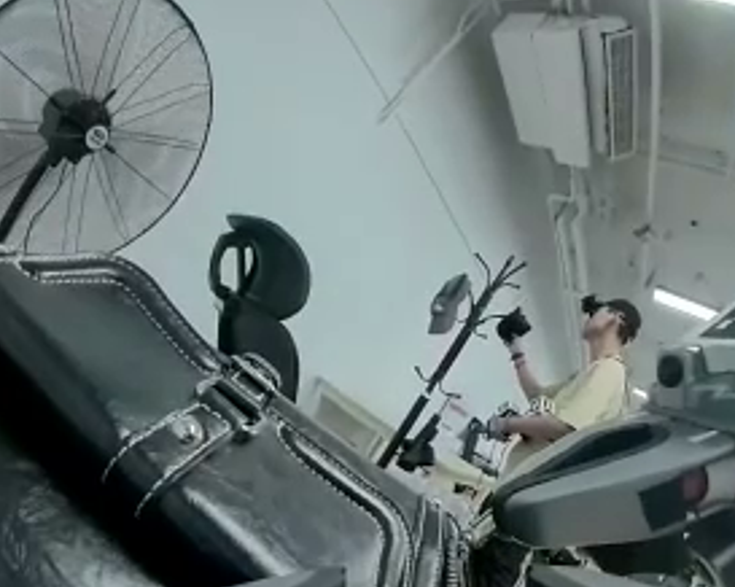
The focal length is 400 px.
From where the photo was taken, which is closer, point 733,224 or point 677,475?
point 677,475

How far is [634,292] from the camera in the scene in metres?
3.665

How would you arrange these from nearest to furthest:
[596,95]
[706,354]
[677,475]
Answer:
[677,475] < [706,354] < [596,95]

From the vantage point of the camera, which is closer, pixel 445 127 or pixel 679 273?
pixel 445 127

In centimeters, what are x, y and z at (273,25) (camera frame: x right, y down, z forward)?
(-39.9, -109.4, 156.7)

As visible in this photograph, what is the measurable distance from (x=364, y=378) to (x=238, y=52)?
1940 mm

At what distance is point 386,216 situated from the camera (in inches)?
92.52

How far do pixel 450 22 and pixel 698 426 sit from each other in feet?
8.621

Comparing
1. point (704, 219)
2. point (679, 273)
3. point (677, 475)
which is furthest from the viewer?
point (679, 273)

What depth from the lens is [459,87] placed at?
240.0cm

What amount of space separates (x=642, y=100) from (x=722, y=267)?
1.680 m

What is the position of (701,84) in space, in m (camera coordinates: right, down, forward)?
(1.908, -1.365, 1.885)

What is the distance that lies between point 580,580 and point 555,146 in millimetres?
3019

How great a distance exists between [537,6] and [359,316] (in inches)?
84.51

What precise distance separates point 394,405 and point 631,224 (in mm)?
2524

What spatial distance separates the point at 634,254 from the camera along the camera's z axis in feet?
10.799

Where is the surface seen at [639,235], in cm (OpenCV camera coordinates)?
(224.5, -57.2, 298.6)

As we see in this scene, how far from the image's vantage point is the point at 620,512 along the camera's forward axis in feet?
0.396

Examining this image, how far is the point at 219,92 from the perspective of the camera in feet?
4.989

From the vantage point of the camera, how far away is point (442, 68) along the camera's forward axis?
225.6cm

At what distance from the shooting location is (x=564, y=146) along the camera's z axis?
8.354 ft

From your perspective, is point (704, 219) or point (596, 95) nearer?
point (596, 95)

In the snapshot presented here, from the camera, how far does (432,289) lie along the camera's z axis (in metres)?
2.858
